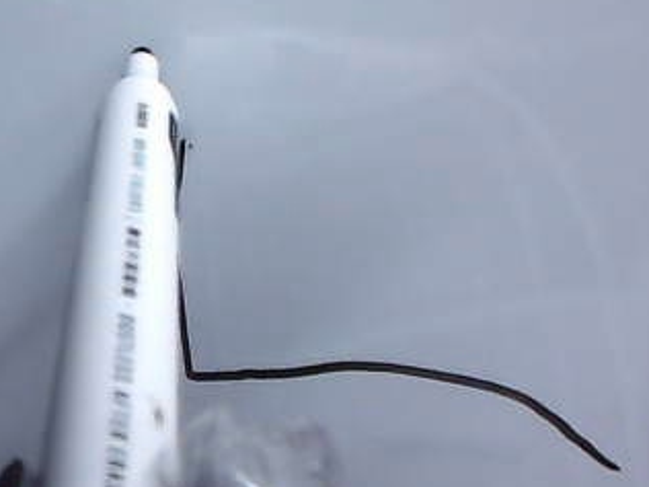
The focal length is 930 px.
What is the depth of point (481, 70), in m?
0.175
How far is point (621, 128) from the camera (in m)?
0.168
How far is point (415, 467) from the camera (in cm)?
18.9
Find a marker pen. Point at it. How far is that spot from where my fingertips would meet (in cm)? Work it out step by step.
Where the fingertips would meet: pixel (111, 480), depth: about 9.6 cm
Marker pen: pixel (118, 307), depth: about 11.1 cm
Forward = object depth - fingertip depth = 11.1 - 9.6 = 1.5 cm
Right of the fingertips: about -0.1 cm
Down from the fingertips: about -1.4 cm
Straight-line distance = sqrt(forward^2 + right^2 + down^2) = sqrt(1.5^2 + (-0.1)^2 + (-1.4)^2) = 2.1 cm
